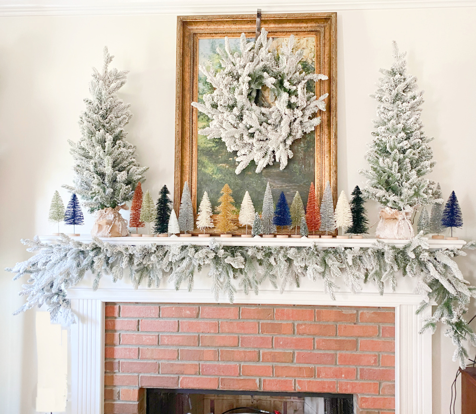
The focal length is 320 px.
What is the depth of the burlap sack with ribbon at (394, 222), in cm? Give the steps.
Edge pixels: (375, 232), (414, 232)
Physical size: about 17.0 cm
Size in pixels = 414 - 375 = 39 px
Depth = focal length * physical size / size in pixels = 320 * 17.0 / 39 = 139.5 cm
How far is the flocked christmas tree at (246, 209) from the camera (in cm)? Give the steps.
Edge pixels: (247, 191), (246, 233)
Physical size: about 20.0 cm
Size in pixels = sqrt((247 - 246)^2 + (233 - 191)^2) = 42 px
Depth = focal length * physical size / size in pixels = 320 * 20.0 / 42 = 152.4 cm
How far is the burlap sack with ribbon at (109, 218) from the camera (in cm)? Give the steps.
Edge pixels: (90, 232), (128, 232)
Physical size: about 17.6 cm
Size in pixels = 128 - 90 = 38 px
Depth = focal length * physical size / size in pixels = 320 * 17.6 / 38 = 148.2 cm
